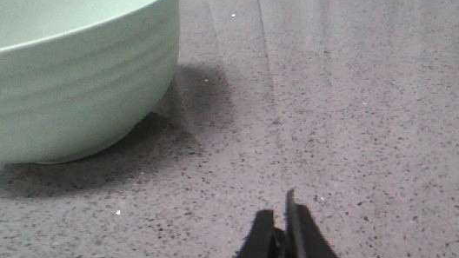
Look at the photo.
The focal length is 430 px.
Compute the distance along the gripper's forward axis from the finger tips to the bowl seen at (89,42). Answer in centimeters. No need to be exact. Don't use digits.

twelve centimetres

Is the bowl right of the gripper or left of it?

left

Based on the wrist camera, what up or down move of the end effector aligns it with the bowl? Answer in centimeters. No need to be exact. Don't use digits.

three centimetres up

